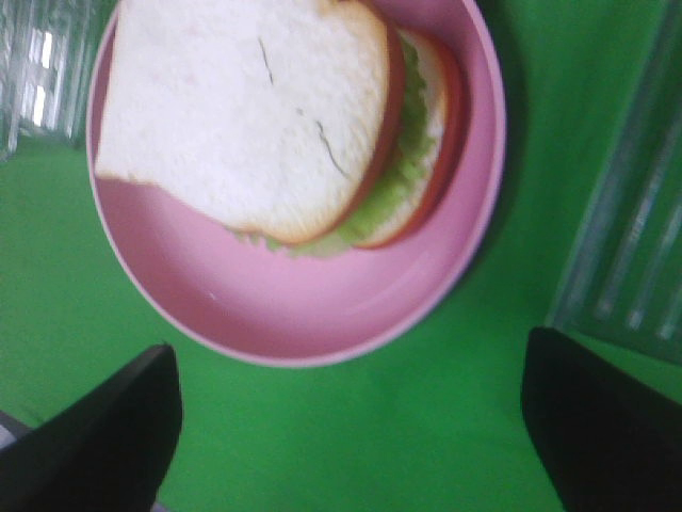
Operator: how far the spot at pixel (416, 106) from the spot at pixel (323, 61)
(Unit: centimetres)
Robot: Approximately 4.2 centimeters.
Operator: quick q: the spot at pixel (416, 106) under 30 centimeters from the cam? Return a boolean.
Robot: True
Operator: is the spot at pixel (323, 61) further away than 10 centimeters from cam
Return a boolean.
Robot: True
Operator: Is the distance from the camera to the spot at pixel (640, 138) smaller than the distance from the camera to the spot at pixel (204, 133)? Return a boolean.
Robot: True
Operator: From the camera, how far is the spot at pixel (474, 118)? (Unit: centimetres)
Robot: Approximately 21.4 centimeters.
